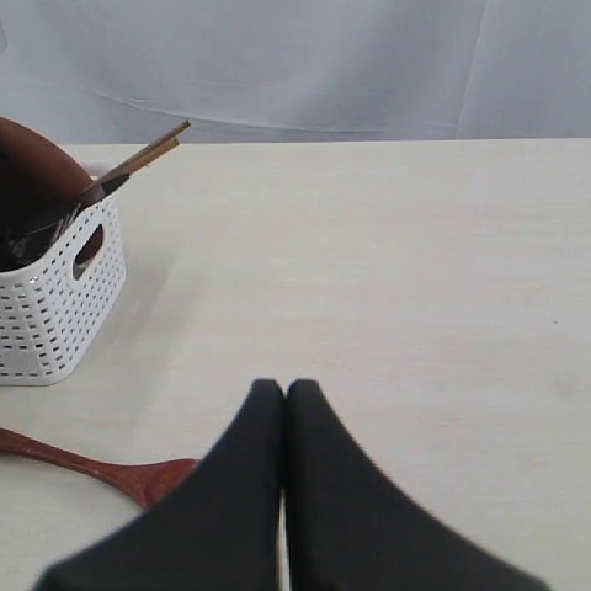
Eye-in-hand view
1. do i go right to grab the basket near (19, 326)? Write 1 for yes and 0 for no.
0
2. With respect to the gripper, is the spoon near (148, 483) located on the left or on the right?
Left.
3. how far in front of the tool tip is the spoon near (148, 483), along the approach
15.8 centimeters.
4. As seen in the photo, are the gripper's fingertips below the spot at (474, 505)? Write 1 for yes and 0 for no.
0.
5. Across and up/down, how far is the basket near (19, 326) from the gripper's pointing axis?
14.4 centimeters left, 8.1 centimeters down.
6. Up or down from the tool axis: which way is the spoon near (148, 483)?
Down.
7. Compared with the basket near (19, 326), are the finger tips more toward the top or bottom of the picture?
Bottom.
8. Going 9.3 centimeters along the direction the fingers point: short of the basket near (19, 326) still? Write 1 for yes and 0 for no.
1
